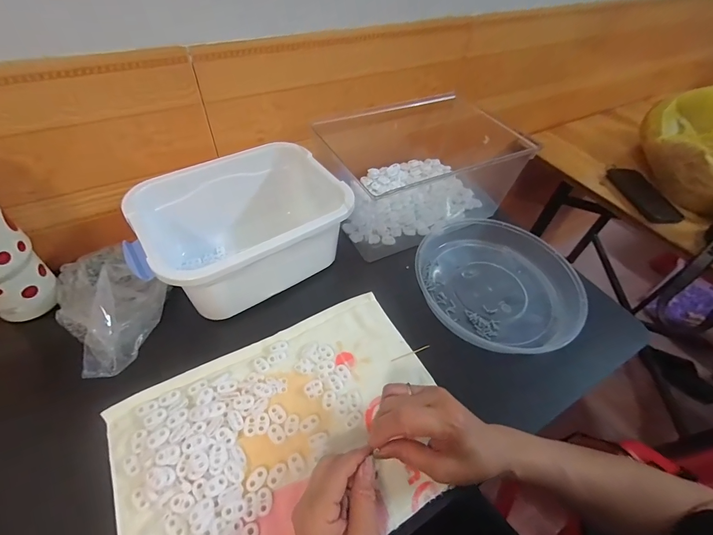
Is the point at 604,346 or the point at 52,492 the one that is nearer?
the point at 52,492

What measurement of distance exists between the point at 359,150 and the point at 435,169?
159mm

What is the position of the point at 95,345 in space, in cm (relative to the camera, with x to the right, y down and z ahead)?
(-25.7, 7.7, 33.3)

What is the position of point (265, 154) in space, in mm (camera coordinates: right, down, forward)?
(-138, -171, 512)

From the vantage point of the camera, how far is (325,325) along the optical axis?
1.468 feet

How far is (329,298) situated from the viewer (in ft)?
1.758

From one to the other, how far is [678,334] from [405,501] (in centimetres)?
145.8

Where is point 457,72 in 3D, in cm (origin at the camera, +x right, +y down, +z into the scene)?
(18.5, -35.8, 62.0)

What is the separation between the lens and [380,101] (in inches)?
22.22

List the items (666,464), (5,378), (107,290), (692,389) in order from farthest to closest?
(692,389) → (666,464) → (5,378) → (107,290)

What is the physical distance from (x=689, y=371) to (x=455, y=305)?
147.8cm

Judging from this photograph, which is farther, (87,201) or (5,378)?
(87,201)

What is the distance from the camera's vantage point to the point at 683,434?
100.1 centimetres

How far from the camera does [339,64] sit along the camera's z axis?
48.6 centimetres

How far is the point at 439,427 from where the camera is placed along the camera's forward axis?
273 millimetres

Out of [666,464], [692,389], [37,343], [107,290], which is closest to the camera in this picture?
[107,290]

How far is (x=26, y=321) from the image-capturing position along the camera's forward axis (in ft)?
1.442

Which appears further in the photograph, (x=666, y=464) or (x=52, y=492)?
(x=666, y=464)

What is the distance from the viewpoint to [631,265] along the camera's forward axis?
1585mm

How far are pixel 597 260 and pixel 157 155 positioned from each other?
176.0 cm

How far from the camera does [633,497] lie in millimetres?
299

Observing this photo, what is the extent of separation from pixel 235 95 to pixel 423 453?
0.484 m

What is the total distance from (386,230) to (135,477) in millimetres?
443
